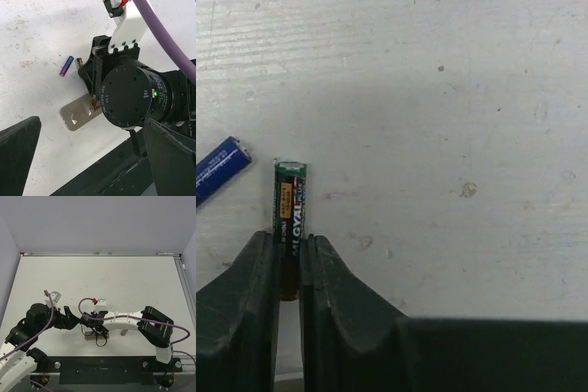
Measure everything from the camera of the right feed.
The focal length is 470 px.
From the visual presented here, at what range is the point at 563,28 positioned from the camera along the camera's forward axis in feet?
0.50

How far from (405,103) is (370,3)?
1.23 inches

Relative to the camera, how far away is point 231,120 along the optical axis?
136 mm

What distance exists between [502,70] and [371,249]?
2.69 inches

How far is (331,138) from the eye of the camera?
5.68 inches

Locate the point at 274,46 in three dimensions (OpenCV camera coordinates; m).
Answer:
(-0.035, -0.044, 0.135)

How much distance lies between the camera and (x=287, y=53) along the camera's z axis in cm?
13.6

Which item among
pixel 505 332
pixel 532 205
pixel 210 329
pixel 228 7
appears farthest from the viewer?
pixel 532 205

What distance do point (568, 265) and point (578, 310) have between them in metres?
0.02

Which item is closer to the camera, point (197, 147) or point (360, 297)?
point (360, 297)

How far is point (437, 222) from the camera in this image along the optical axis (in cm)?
15.7

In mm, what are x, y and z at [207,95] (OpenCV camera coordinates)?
(-55, -30, 133)

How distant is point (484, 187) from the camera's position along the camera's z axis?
0.518ft

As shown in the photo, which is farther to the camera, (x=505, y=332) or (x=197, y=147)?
(x=197, y=147)

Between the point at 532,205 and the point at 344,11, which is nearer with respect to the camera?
the point at 344,11

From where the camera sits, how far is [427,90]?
0.484 ft

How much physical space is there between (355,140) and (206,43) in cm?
5.3

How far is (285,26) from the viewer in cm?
13.4

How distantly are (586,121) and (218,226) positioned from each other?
4.75 inches

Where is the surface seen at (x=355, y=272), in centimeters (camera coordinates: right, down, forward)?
(-1.3, 2.5, 15.5)

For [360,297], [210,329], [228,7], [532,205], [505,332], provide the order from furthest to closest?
1. [532,205]
2. [228,7]
3. [360,297]
4. [210,329]
5. [505,332]

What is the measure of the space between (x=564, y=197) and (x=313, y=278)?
0.10 meters

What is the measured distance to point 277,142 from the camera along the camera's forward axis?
0.462ft
